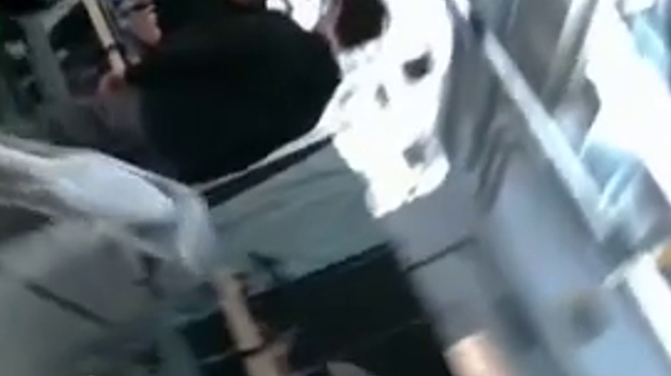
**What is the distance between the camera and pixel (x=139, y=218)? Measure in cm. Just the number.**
21.7

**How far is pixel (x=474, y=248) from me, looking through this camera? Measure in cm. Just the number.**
436.5

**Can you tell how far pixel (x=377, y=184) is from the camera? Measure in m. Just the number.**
4.526

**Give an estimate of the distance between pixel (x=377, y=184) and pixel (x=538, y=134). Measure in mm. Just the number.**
831

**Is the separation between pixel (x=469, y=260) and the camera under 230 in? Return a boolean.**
true

